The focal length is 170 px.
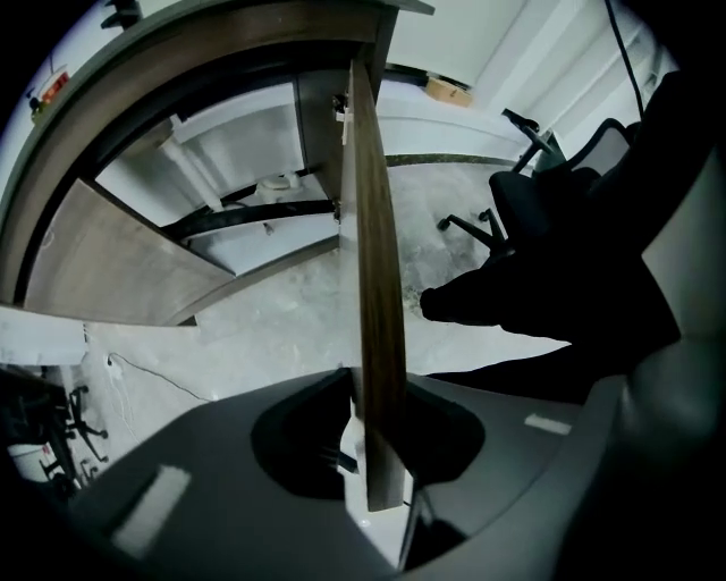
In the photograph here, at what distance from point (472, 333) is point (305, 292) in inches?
32.45

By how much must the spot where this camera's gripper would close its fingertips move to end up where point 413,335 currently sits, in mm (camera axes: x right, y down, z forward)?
(220, 150, 618)

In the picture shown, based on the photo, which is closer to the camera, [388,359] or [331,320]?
[388,359]

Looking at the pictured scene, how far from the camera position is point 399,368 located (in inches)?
2.50

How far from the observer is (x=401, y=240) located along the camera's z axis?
0.800 metres

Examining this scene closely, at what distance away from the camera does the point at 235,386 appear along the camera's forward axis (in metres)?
0.540

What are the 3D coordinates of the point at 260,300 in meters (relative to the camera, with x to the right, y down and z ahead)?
(-0.403, 0.042, 0.623)

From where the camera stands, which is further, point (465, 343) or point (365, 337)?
point (465, 343)

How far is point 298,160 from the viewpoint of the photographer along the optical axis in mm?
618

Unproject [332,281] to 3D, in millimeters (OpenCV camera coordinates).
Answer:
(-118, -31, 689)

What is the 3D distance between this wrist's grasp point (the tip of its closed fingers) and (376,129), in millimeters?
153

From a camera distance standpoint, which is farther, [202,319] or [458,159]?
[458,159]

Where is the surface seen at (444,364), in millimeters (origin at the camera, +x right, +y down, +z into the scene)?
(387, 355, 725)

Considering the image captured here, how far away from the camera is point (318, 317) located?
653 millimetres

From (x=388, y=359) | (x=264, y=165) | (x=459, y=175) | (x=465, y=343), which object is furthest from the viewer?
(x=459, y=175)

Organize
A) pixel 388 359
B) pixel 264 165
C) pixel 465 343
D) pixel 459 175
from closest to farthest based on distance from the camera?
1. pixel 388 359
2. pixel 264 165
3. pixel 465 343
4. pixel 459 175

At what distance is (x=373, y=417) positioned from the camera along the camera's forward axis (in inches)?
2.39

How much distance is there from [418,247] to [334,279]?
17.27 inches

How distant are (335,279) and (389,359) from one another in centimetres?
64.3

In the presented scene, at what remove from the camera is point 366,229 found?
0.069 meters

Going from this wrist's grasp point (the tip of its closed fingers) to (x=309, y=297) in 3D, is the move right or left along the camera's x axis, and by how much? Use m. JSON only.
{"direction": "left", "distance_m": 0.217}

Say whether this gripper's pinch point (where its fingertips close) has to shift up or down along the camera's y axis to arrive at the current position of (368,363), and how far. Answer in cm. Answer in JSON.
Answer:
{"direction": "up", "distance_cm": 2.5}

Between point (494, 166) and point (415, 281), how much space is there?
1.523 metres

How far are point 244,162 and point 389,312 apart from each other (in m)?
0.802

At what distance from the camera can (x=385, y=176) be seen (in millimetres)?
75

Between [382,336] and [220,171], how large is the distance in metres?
0.811

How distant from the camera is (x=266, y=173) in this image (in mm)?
594
